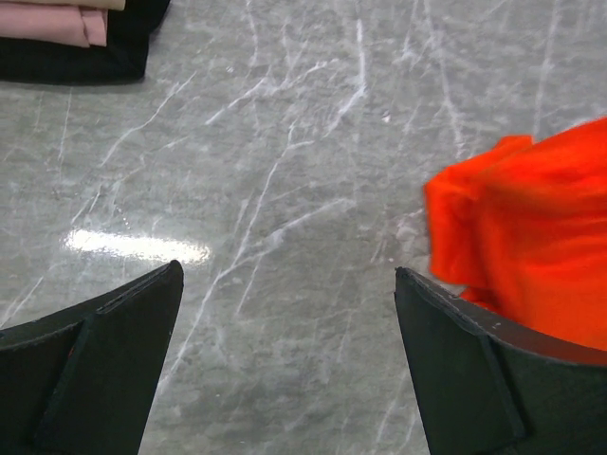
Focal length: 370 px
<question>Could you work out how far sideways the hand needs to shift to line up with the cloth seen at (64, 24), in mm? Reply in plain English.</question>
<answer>Measured sideways from the fingers, the position of the cloth seen at (64, 24) is 185 mm to the left.</answer>
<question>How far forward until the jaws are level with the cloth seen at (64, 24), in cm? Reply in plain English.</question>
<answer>The cloth seen at (64, 24) lies ahead of the gripper tips, along the gripper axis, by 22.5 cm.</answer>
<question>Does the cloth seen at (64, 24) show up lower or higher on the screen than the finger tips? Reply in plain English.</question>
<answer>The cloth seen at (64, 24) is higher in the 2D image.</answer>
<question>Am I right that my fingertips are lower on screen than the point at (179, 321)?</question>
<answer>No.</answer>
